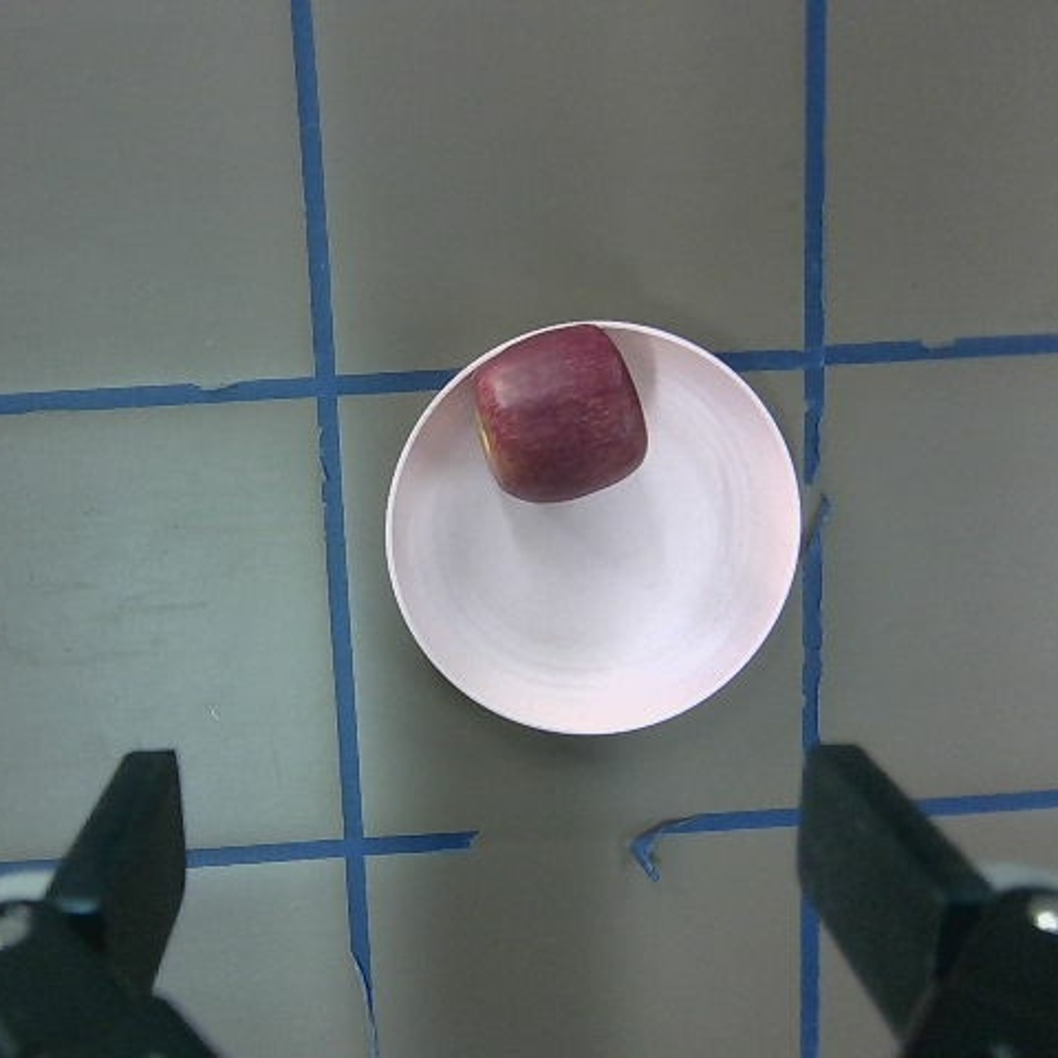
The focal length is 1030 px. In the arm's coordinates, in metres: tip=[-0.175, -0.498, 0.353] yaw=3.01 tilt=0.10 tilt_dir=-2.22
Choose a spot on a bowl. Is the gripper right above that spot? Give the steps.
Bowl: pixel (596, 616)
Going straight down, the gripper lands at: (420, 525)
Offset right in the image ~ 0.088 m
Offset up in the image ~ -0.049 m
Image right, in the arm's axes = (cos(yaw), sin(yaw)) = (cos(3.01), sin(3.01)) = (-0.991, 0.131)
Image up, in the arm's axes = (-sin(yaw), cos(yaw)) = (-0.131, -0.991)
Move = offset right * image right + offset up * image up = 0.088 * (-0.991, 0.131) + (-0.049) * (-0.131, -0.991) = (-0.081, 0.060) m
Goal = tip + move = (-0.175, -0.498) + (-0.081, 0.060) = (-0.256, -0.438) m
Length of the move = sqrt((-0.081)**2 + 0.060**2) = 0.101 m
Lined up (within 0.02 m)? 0.101 >= 0.02, so no
